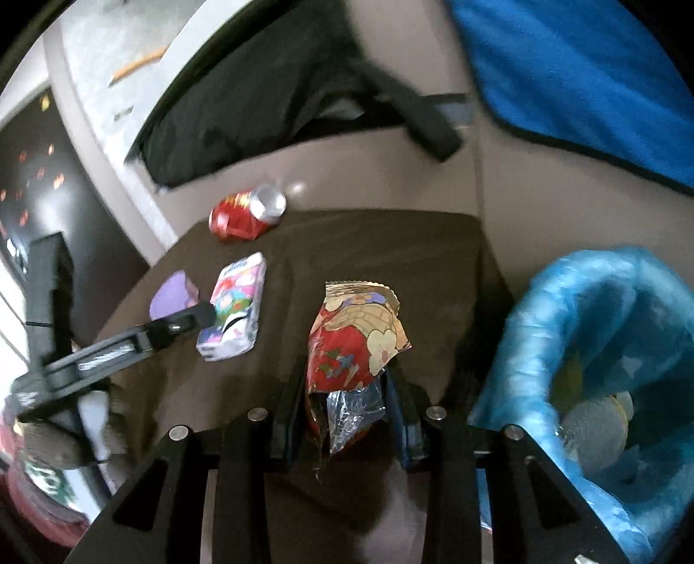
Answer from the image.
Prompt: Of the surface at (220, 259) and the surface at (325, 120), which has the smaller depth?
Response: surface at (325, 120)

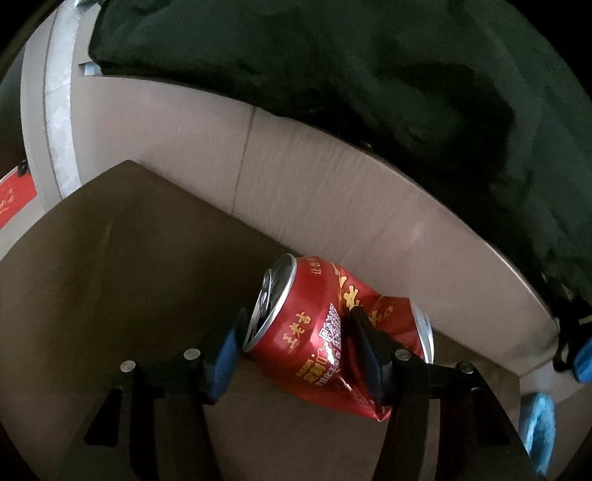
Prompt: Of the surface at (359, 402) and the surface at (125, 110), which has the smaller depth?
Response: surface at (359, 402)

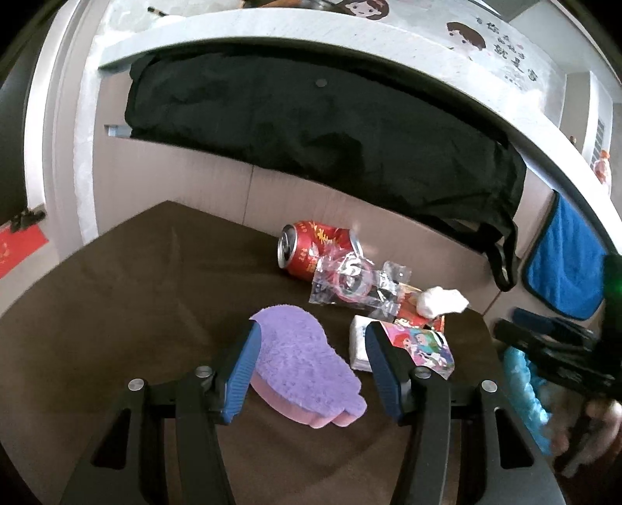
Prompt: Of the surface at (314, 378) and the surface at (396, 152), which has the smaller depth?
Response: surface at (314, 378)

